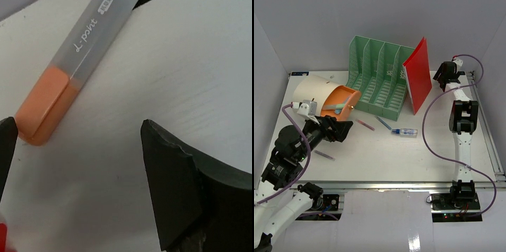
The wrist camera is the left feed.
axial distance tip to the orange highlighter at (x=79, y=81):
28 mm
